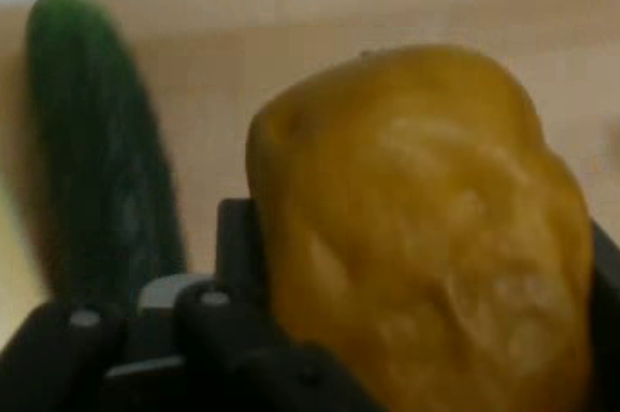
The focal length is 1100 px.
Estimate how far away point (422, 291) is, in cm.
13.9
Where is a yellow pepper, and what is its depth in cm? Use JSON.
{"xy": [428, 227], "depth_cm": 14.2}
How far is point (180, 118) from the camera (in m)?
0.37
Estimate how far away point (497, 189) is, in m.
0.15
